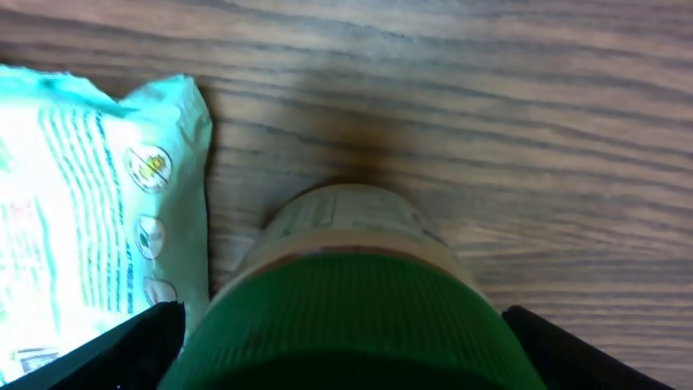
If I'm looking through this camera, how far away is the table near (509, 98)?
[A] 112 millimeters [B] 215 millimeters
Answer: A
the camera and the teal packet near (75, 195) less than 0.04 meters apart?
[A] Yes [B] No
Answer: B
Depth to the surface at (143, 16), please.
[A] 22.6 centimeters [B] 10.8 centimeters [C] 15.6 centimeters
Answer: B
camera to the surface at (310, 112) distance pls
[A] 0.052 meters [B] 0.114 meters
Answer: B
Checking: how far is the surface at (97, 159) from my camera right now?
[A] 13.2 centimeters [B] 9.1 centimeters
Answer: B
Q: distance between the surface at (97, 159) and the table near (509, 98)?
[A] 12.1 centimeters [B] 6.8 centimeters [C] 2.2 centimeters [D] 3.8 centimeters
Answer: A
